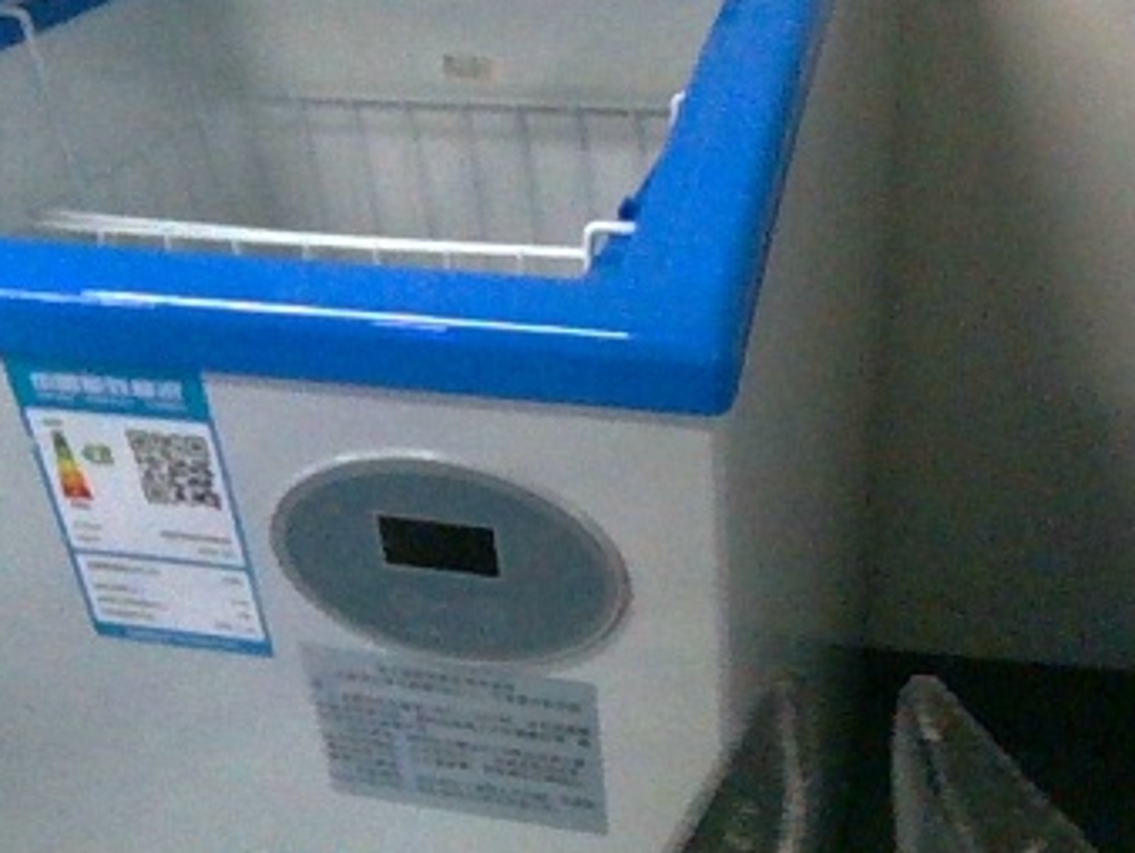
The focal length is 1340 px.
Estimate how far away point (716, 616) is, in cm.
40.3
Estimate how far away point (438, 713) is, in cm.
44.3
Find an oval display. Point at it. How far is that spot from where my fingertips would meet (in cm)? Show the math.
Where the fingertips would meet: at (835, 722), depth ≈ 10.0 cm
Oval display: at (448, 559), depth ≈ 40.8 cm
Ahead = object depth − fingertip depth = 40.8 − 10.0 = 30.8 cm
Right of the fingertips ≈ -9.4 cm
Down from the fingertips ≈ 1.9 cm
Total distance = √(ahead² + right² + down²) = √(30.8² + (-9.4)² + 1.9²) = 32.3 cm
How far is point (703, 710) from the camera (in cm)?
42.2
